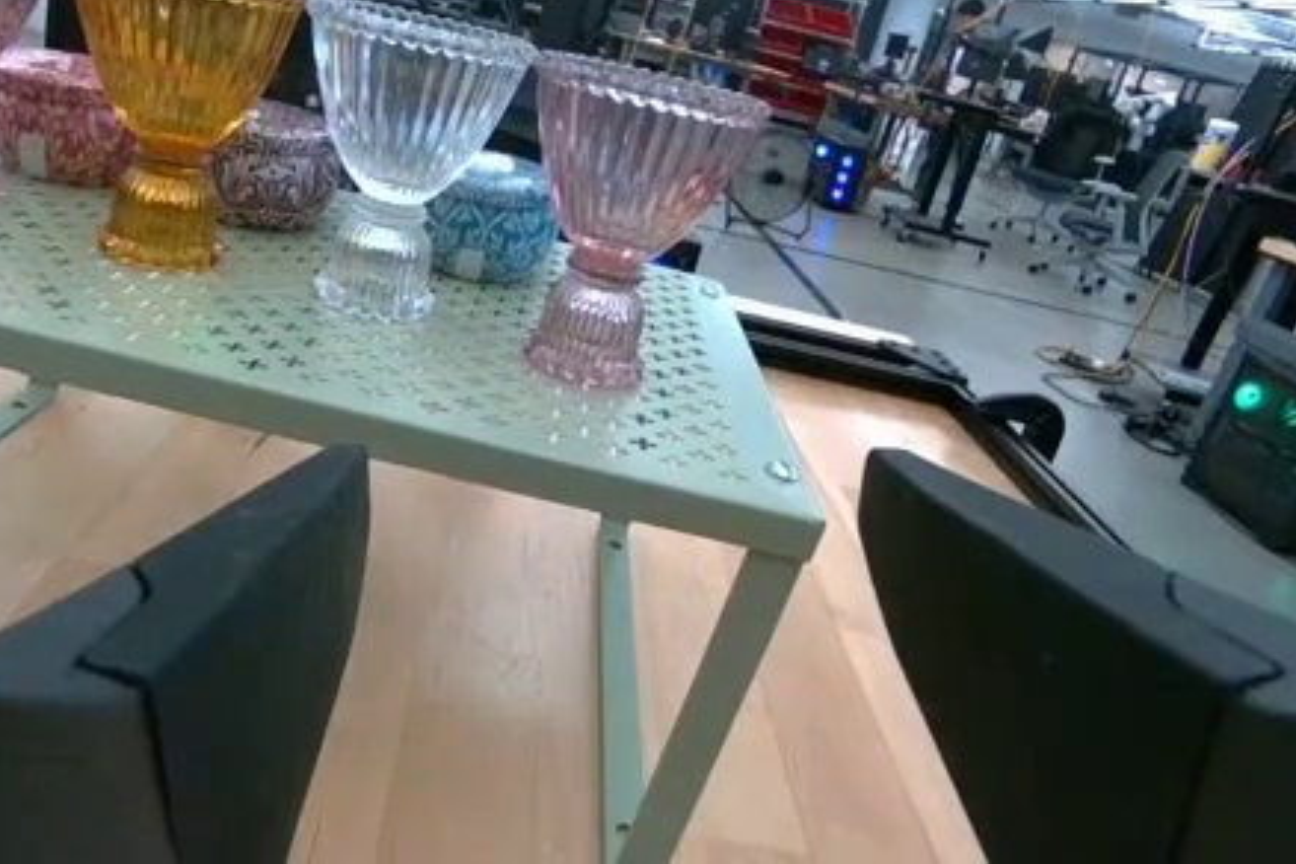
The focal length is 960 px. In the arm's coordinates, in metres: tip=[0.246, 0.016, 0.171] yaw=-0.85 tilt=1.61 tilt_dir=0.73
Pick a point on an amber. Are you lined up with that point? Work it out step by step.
Amber: pixel (173, 90)
Where the gripper would land if lowered vertically: below the image
Gap right in the image ≈ -0.116 m
Gap up in the image ≈ 0.178 m
Image right, in the arm's axes = (cos(yaw), sin(yaw)) = (cos(-0.85), sin(-0.85)) = (0.660, -0.751)
Image up, in the arm's axes = (-sin(yaw), cos(yaw)) = (0.751, 0.660)
Move = gap right × image right + gap up × image up = -0.116 × (0.660, -0.751) + 0.178 × (0.751, 0.660) = (0.057, 0.205) m
Goal = tip + move = (0.246, 0.016) + (0.057, 0.205) = (0.303, 0.221) m
Distance to move = √(0.057² + 0.205²) = 0.213 m
Lined up (within 0.02 m)? 0.213 ≥ 0.02, so no
